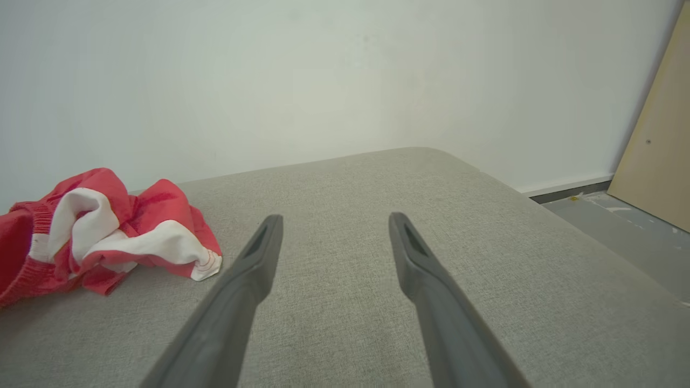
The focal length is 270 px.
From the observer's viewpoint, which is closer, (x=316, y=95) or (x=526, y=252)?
(x=526, y=252)

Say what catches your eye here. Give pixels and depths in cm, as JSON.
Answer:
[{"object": "garment", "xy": [97, 231], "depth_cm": 21.9}]

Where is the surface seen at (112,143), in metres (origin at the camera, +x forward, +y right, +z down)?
(0.580, -0.531, -0.163)

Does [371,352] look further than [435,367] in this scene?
Yes

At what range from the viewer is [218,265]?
25.0 centimetres

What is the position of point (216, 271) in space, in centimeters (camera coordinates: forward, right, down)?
(24.8, -12.2, 5.3)

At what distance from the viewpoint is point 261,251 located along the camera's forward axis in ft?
0.293

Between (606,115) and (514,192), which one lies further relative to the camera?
(606,115)

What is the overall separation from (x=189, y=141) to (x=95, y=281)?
462 millimetres

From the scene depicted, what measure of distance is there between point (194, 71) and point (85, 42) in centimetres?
20.5

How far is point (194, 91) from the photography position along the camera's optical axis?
0.568m

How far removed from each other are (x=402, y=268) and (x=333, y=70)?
0.621 meters

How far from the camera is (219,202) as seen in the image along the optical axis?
1.221 feet

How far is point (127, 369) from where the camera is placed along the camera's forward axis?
18.3 cm

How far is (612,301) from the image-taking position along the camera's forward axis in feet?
0.697

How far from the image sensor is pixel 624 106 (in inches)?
30.87

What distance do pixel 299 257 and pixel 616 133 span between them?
1136 millimetres

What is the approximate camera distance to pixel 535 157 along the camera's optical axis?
814 millimetres
